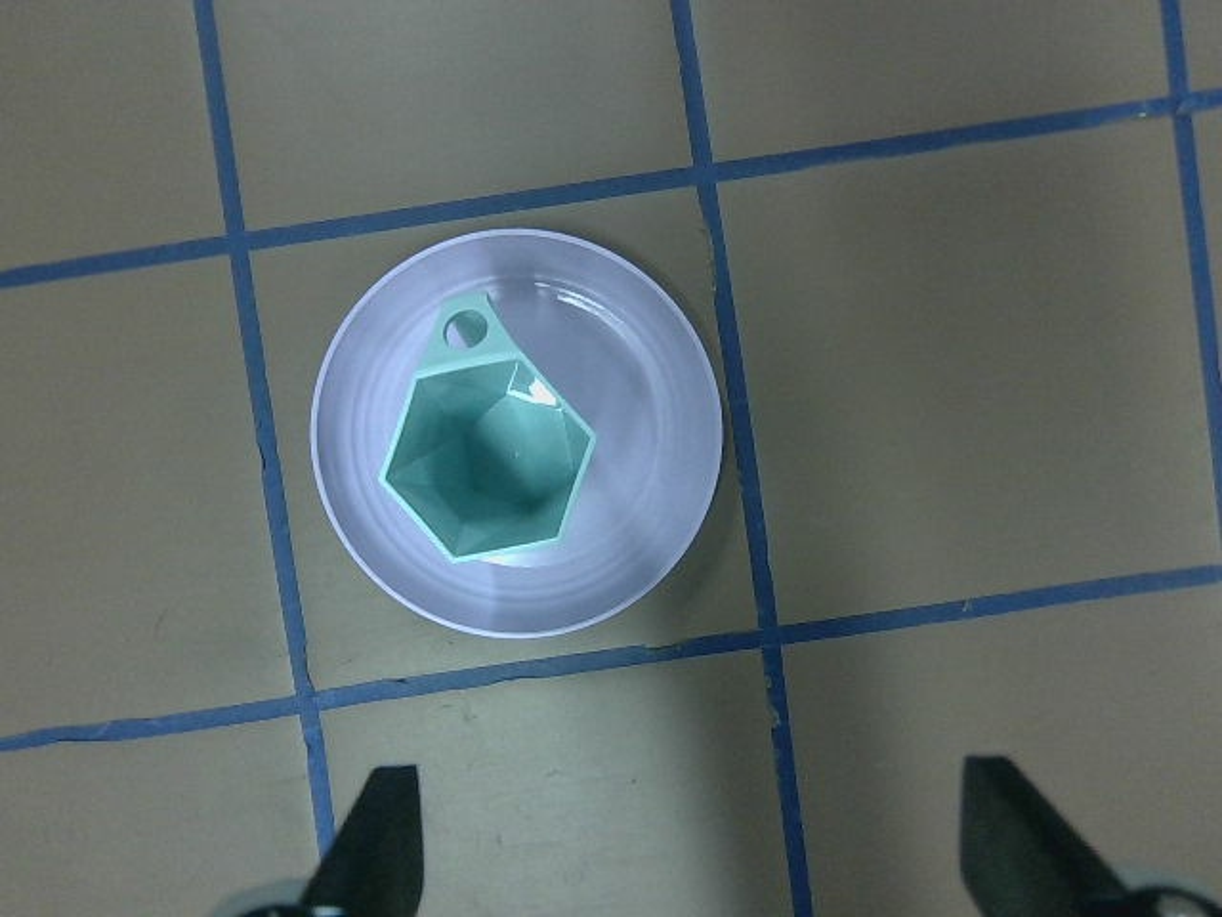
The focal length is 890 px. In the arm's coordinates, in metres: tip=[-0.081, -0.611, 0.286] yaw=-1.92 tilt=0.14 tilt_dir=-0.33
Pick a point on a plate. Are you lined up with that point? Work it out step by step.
Plate: at (600, 329)
Going straight down, the gripper lands at: (649, 592)
Error right in the image ~ -0.021 m
Error up in the image ~ 0.131 m
Image right, in the arm's axes = (cos(yaw), sin(yaw)) = (cos(-1.92), sin(-1.92)) = (-0.342, -0.940)
Image up, in the arm's axes = (-sin(yaw), cos(yaw)) = (0.940, -0.342)
Move = error right * image right + error up * image up = -0.021 * (-0.342, -0.940) + 0.131 * (0.940, -0.342) = (0.130, -0.025) m
Goal = tip + move = (-0.081, -0.611) + (0.130, -0.025) = (0.049, -0.636) m
Distance to move = sqrt(0.130**2 + (-0.025)**2) = 0.132 m
Lined up (within 0.02 m)? 0.132 >= 0.02, so no
